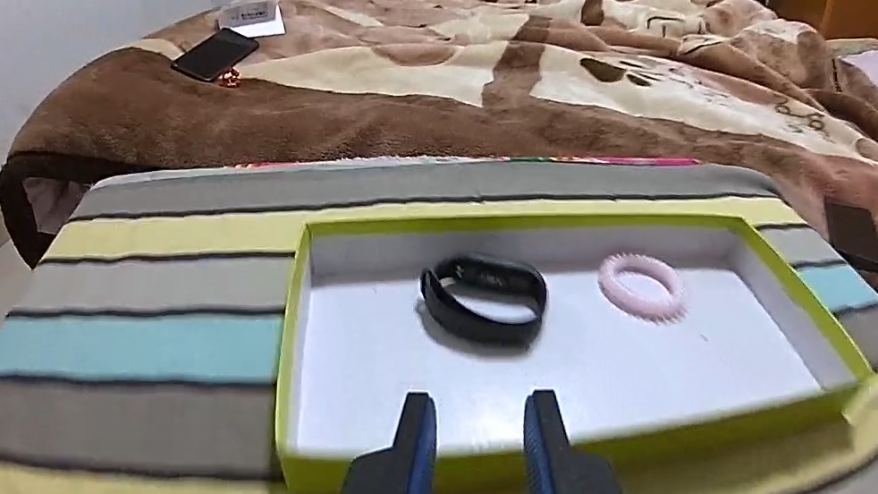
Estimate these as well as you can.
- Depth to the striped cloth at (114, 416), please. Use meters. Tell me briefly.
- From the lens, the striped cloth at (114, 416) is about 0.206 m away.
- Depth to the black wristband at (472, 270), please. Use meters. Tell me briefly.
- From the lens, the black wristband at (472, 270) is about 0.298 m away.
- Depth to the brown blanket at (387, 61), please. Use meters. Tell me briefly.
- From the lens, the brown blanket at (387, 61) is about 0.801 m away.
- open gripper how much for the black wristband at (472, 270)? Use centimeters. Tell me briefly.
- To grasp the black wristband at (472, 270), the gripper must open about 6.7 cm.
